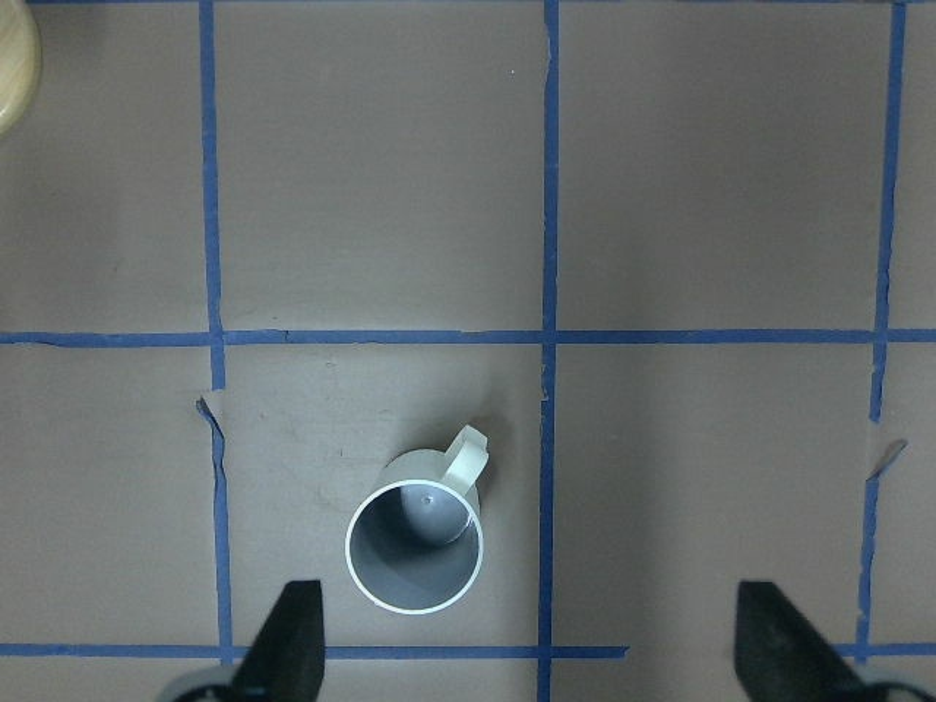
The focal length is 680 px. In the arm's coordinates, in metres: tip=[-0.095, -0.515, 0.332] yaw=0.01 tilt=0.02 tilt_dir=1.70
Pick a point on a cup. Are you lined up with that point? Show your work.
Cup: pixel (414, 541)
Spot straight below the gripper: (490, 394)
Gap right in the image ≈ -0.057 m
Gap up in the image ≈ -0.108 m
Image right, in the arm's axes = (cos(yaw), sin(yaw)) = (cos(0.01), sin(0.01)) = (1.000, 0.010)
Image up, in the arm's axes = (-sin(yaw), cos(yaw)) = (-0.010, 1.000)
Move = gap right × image right + gap up × image up = -0.057 × (1.000, 0.010) + (-0.108) × (-0.010, 1.000) = (-0.056, -0.109) m
Goal = tip + move = (-0.095, -0.515) + (-0.056, -0.109) = (-0.151, -0.624) m
Distance to move = √((-0.056)² + (-0.109)²) = 0.123 m
Lined up (within 0.02 m)? 0.123 ≥ 0.02, so no
